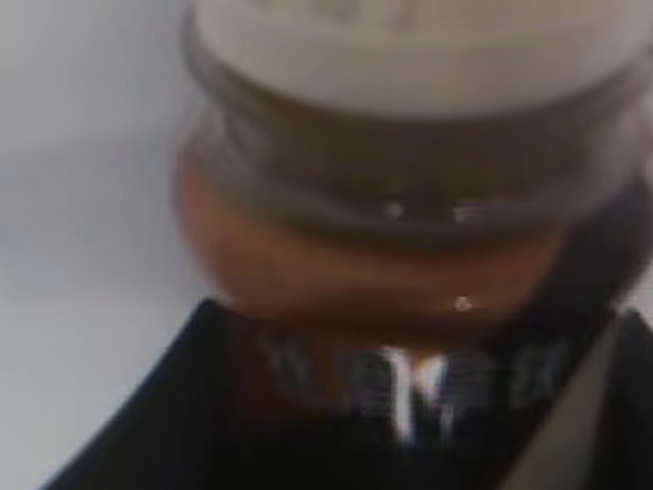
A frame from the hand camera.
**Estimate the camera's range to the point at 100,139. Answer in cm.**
I'd estimate 12.0 centimeters.

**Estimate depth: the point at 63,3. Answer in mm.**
It's 110 millimeters away.

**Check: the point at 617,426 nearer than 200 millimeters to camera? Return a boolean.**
True

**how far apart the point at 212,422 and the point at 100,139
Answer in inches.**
It comes to 1.5 inches.

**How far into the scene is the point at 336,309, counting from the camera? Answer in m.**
Depth: 0.077 meters.

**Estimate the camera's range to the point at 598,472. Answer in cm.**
I'd say 9.2 centimeters.

